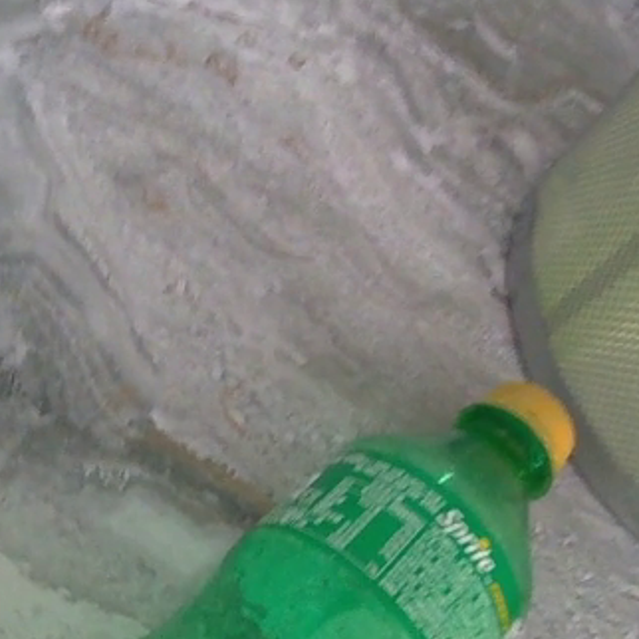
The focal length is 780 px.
hand move to the green bottle near 354,612:
left by 0.1 inches, down by 2.0 inches, forward by 1.6 inches
